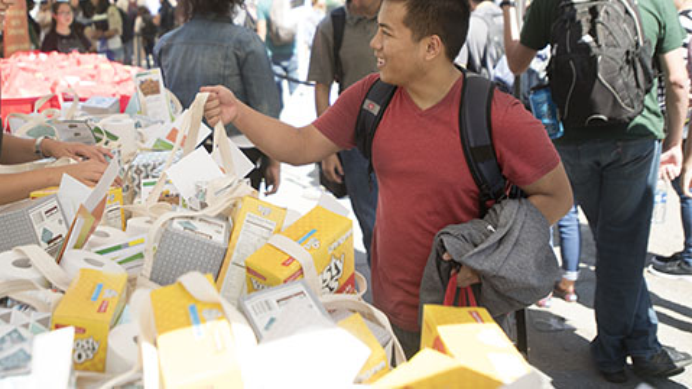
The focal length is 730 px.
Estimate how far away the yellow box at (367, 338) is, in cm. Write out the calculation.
Endpoints: (353, 313), (375, 380)
True size ≈ 13.1 cm
Size in the image = sqrt((375 - 353)^2 + (380 - 313)^2) = 71 px
Distance from the camera = focal length * true size / size in the image = 730 * 13.1 / 71 = 134.7 cm
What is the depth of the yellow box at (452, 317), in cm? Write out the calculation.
Endpoints: (421, 323), (494, 323)
True size ≈ 13.9 cm
Size in the image = 494 - 421 = 73 px
Distance from the camera = focal length * true size / size in the image = 730 * 13.9 / 73 = 139.0 cm
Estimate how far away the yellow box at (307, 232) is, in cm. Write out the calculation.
Endpoints: (245, 260), (355, 260)
True size ≈ 25.3 cm
Size in the image = 355 - 245 = 110 px
Distance from the camera = focal length * true size / size in the image = 730 * 25.3 / 110 = 167.9 cm
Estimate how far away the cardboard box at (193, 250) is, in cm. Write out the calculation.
Endpoints: (155, 250), (227, 250)
True size ≈ 16.2 cm
Size in the image = 227 - 155 = 72 px
Distance from the camera = focal length * true size / size in the image = 730 * 16.2 / 72 = 164.2 cm
